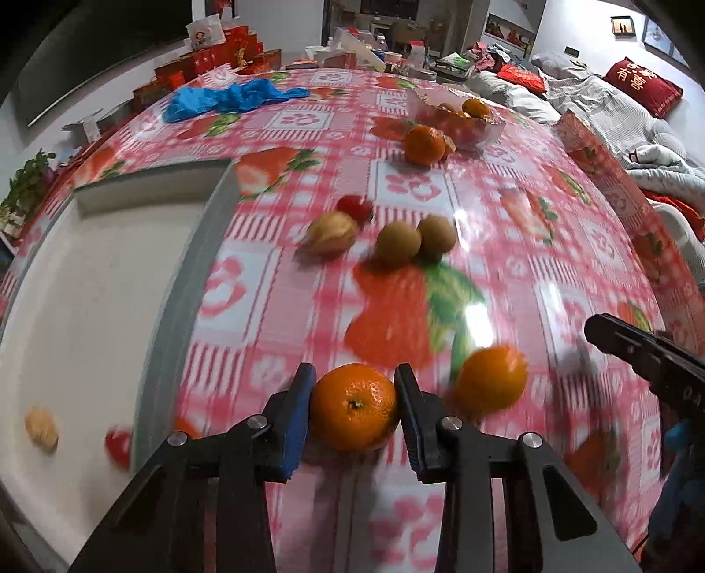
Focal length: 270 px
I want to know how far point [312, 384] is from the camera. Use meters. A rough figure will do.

0.11 m

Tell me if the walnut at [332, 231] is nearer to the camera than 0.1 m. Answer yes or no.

no

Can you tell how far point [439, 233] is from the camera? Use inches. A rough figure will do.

6 in

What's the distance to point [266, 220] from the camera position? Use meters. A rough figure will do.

0.18 m

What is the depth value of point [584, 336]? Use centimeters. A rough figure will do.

15 cm

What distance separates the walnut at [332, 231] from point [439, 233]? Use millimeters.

65 mm

